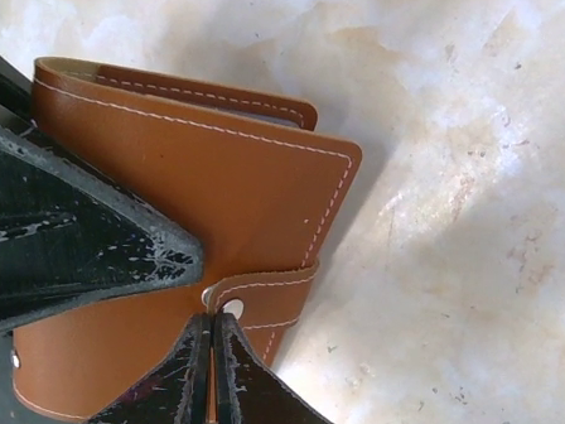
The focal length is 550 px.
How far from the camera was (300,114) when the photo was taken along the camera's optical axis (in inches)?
5.85

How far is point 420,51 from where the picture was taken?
15.3 cm

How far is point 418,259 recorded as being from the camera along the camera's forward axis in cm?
15.7

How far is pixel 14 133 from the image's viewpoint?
0.105 m

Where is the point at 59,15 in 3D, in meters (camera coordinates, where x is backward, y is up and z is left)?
(-0.212, 0.077, 0.088)

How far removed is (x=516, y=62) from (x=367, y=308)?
0.251 ft

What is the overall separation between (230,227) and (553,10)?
9.3cm

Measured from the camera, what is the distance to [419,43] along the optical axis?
0.153 meters

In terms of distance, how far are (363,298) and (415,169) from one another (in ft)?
0.134

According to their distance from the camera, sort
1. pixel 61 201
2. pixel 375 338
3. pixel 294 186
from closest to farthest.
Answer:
pixel 61 201 < pixel 294 186 < pixel 375 338

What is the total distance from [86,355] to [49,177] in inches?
2.34

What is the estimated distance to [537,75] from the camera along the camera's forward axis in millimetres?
141

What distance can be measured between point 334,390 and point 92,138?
0.109m

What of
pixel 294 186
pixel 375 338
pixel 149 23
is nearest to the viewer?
pixel 294 186

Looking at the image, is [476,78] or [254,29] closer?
[476,78]

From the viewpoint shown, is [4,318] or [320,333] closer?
[4,318]

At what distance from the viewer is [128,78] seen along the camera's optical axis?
5.10 inches

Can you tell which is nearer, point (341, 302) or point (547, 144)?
point (547, 144)

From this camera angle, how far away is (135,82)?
0.428 feet

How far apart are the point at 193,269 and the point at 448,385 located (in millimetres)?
81

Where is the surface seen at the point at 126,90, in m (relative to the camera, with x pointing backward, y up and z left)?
(-0.129, 0.029, 0.037)

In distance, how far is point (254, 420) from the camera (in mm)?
77

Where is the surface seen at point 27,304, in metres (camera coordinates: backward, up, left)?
(-0.121, -0.022, 0.060)
